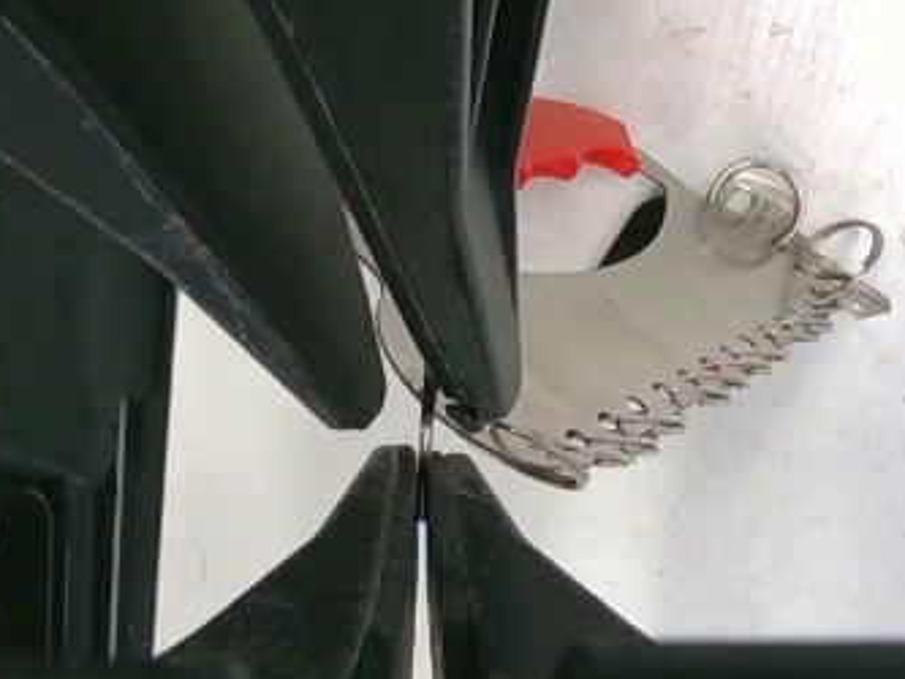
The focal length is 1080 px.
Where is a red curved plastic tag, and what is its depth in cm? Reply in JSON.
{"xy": [569, 137], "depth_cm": 27.3}
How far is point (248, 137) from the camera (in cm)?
10.9
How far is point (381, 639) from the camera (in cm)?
9.0
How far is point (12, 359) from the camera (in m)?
0.337
